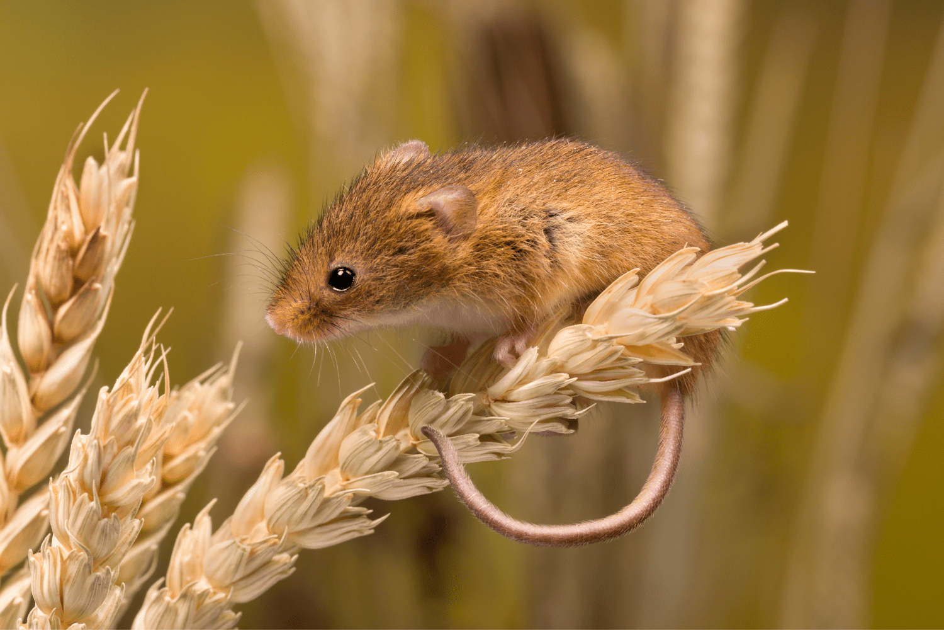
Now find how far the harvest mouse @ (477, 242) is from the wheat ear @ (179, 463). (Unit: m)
0.046 m
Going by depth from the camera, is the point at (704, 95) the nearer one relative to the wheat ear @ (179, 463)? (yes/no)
no
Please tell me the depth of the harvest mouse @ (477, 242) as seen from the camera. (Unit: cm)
11.7 cm
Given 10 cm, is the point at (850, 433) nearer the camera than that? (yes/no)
no
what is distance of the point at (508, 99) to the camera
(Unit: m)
0.143 m
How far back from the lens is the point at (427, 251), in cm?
11.5 cm
